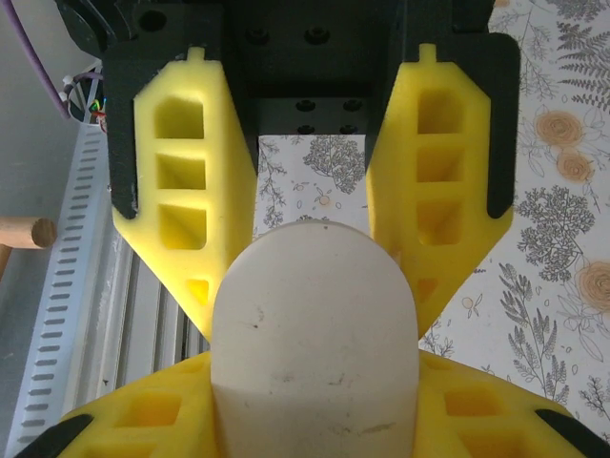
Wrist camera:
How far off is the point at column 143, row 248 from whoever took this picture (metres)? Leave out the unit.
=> 0.081
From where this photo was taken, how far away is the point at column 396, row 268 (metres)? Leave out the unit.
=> 0.069
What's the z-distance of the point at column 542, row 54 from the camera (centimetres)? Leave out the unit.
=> 37.2
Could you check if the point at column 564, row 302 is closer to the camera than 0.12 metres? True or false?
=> false
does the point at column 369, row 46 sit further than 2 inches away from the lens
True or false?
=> true
